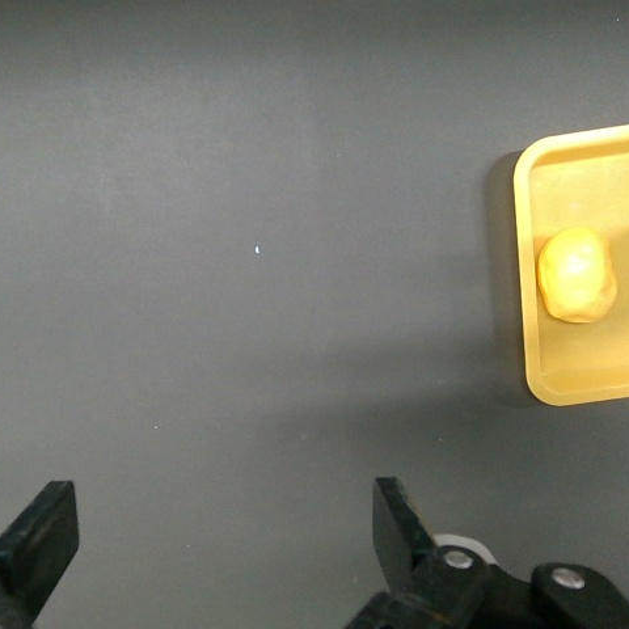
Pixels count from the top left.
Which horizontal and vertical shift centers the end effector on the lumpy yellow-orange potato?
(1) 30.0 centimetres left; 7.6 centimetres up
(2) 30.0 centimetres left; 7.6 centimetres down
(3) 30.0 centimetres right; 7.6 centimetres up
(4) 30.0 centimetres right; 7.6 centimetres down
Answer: (3) 30.0 centimetres right; 7.6 centimetres up
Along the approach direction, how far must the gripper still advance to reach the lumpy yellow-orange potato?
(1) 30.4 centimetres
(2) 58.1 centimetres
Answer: (1) 30.4 centimetres
